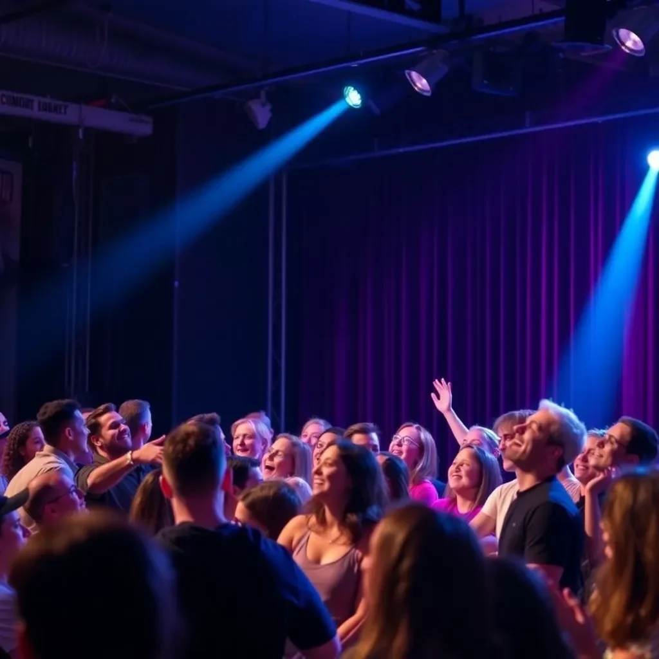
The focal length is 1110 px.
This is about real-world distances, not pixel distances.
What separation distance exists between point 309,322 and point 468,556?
951cm

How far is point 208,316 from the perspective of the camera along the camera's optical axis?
417 inches

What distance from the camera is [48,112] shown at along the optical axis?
9.07 metres

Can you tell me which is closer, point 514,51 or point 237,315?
point 514,51

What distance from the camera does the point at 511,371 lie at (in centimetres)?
999

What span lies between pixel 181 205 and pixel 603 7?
16.9 ft

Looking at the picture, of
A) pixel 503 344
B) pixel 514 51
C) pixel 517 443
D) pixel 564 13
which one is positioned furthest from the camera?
pixel 503 344

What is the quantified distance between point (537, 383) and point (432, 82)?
3056 mm

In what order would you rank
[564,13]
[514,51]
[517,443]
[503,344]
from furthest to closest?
[503,344] > [514,51] > [564,13] > [517,443]

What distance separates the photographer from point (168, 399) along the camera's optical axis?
10289 millimetres

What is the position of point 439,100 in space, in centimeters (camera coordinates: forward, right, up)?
(995, 98, 205)

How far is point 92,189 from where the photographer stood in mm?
10961

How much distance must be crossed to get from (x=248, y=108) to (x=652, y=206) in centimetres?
348

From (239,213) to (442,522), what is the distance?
916cm

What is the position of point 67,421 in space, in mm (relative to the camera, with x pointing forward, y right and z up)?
(5215, -1228, -429)

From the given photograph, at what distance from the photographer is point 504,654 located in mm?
1787

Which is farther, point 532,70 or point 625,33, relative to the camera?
point 532,70

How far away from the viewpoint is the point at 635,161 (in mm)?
9164

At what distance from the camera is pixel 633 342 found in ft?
30.2

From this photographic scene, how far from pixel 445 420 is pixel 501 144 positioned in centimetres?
257

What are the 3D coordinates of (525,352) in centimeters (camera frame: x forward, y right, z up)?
(988, 174, -20)

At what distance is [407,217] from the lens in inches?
423

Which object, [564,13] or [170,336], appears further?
[170,336]
